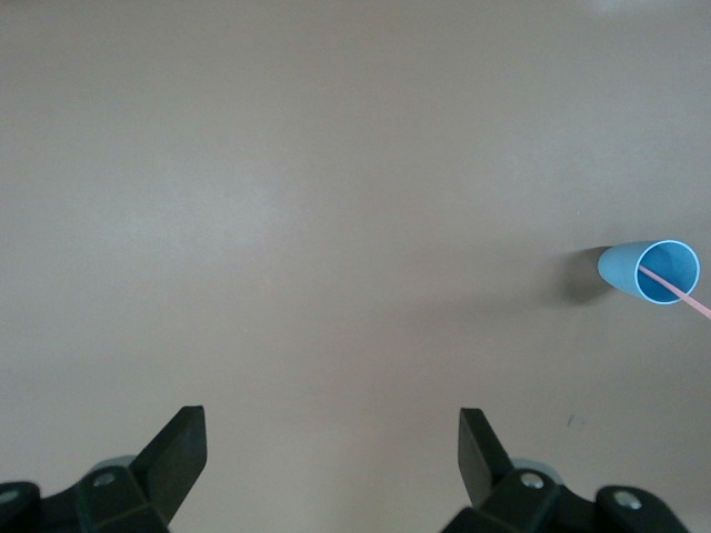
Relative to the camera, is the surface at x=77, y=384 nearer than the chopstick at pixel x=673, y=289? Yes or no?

No.

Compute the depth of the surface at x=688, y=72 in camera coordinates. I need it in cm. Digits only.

58.0

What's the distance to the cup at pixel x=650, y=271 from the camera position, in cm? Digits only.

54.7

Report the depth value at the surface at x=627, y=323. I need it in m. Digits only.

0.618

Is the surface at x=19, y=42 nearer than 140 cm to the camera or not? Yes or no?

Yes.

